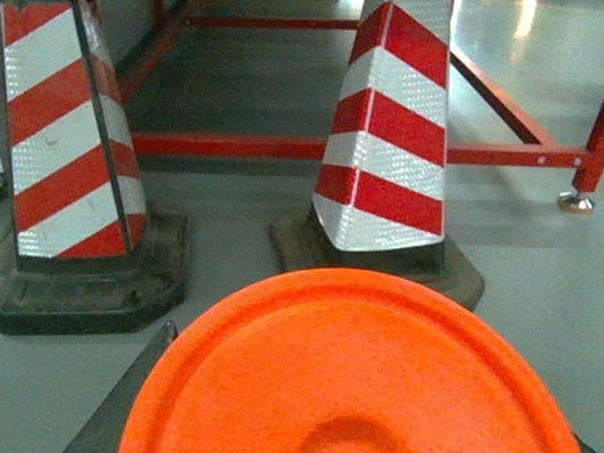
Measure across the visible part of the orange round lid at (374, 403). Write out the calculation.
Actual size ~ 5.1 cm
Edges: (135, 403), (554, 403)
Size in the image = 554 - 135 = 419 px
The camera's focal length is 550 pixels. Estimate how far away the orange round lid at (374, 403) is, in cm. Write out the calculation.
Depth = focal length * actual size / size in the image = 550 * 5.1 / 419 = 6.7 cm
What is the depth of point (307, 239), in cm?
112.1
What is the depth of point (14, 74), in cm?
80.3
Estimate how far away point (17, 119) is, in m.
0.831
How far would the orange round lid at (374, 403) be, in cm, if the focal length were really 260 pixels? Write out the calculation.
Depth = focal length * actual size / size in the image = 260 * 5.1 / 419 = 3.2 cm
